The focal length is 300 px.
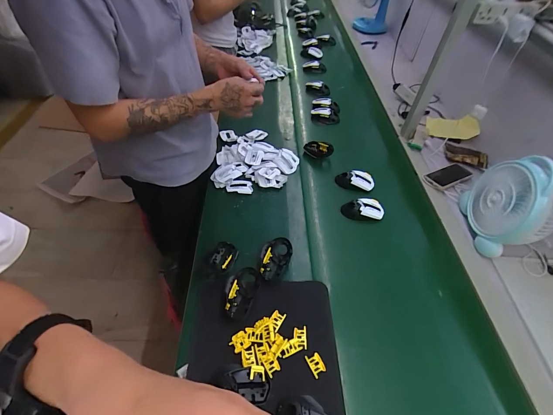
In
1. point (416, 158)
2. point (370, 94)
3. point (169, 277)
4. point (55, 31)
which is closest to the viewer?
point (55, 31)

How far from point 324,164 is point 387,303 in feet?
1.801

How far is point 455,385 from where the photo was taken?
0.603 metres

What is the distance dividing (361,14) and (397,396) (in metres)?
2.397

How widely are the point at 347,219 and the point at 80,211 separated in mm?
1743

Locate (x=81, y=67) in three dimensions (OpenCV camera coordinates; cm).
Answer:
(-32.1, -23.1, 48.8)

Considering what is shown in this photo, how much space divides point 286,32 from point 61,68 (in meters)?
1.695

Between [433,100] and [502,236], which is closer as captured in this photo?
[502,236]

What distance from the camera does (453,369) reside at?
619 mm

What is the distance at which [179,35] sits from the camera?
0.666 metres

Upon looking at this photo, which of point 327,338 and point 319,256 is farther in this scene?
point 319,256

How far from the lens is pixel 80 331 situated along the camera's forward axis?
0.707 ft

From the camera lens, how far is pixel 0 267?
10.88 inches

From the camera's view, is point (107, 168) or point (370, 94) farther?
point (370, 94)

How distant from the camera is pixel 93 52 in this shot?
496mm

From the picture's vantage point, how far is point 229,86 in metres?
0.686

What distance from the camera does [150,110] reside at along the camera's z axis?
628 millimetres

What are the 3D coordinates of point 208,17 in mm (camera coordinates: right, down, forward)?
(-321, -900, 1400)

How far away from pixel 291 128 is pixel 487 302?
2.873ft

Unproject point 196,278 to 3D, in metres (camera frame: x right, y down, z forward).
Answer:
(-0.192, 0.170, 0.704)

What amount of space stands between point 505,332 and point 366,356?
0.339m

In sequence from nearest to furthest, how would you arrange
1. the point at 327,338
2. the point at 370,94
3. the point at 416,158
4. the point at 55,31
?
1. the point at 55,31
2. the point at 327,338
3. the point at 416,158
4. the point at 370,94

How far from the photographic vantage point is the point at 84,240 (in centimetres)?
176.8
